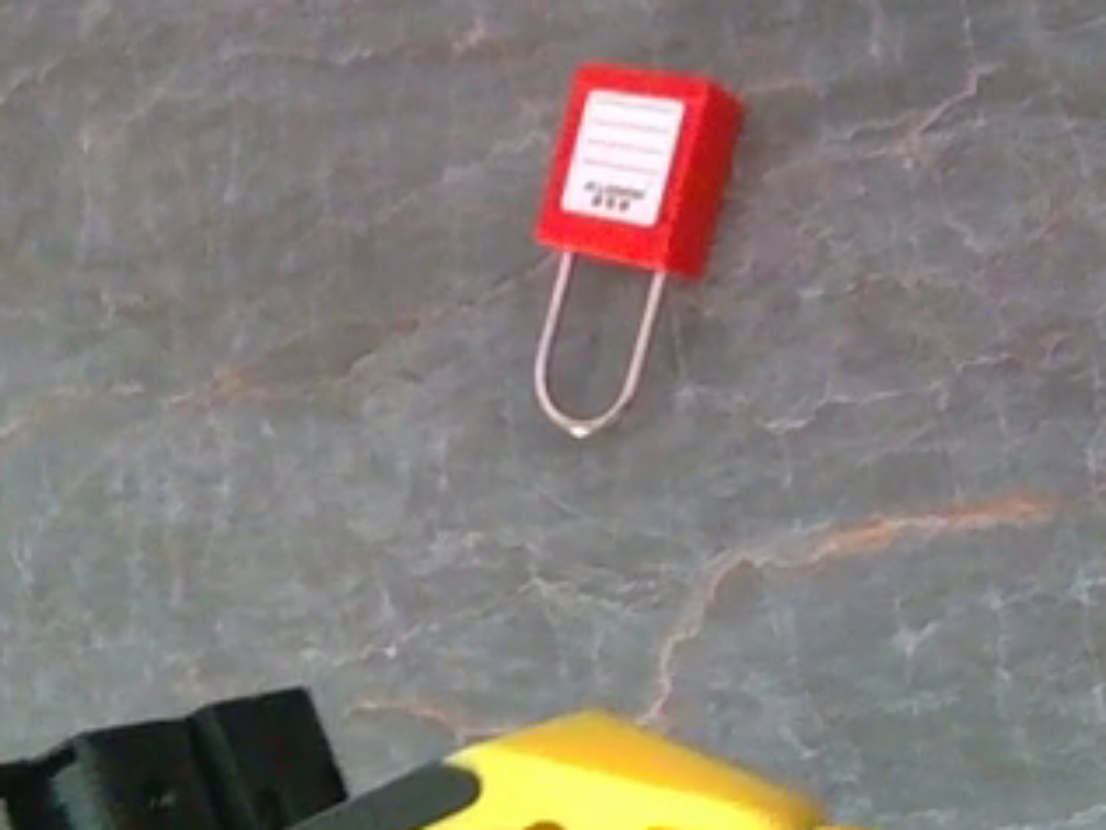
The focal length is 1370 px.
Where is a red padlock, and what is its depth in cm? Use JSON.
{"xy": [642, 155], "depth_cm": 32.1}
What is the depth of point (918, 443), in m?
0.30
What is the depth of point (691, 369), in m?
0.33
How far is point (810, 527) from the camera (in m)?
0.31
